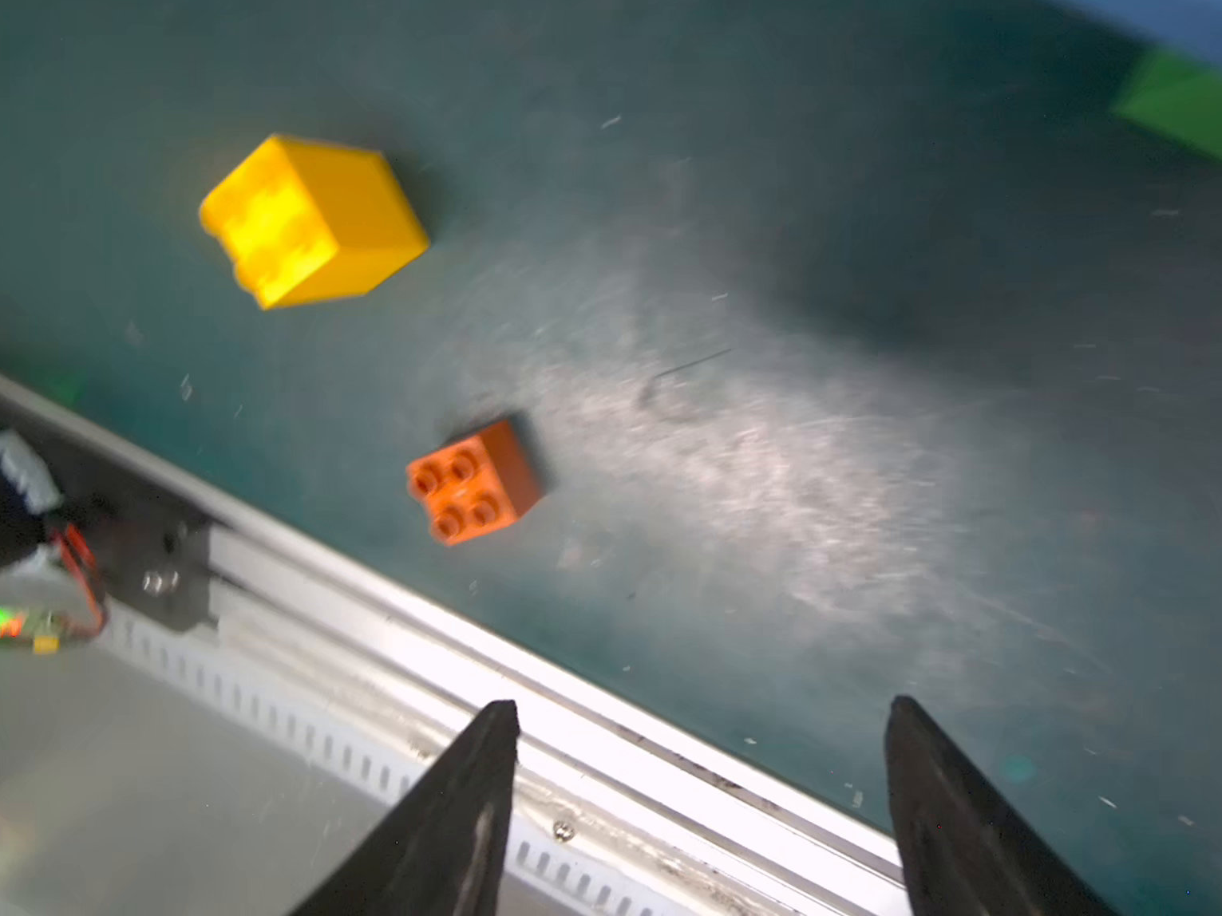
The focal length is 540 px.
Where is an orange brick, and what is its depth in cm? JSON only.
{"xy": [476, 479], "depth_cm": 19.0}
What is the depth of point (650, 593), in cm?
20.9
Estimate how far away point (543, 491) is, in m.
0.207
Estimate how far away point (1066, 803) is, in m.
0.194
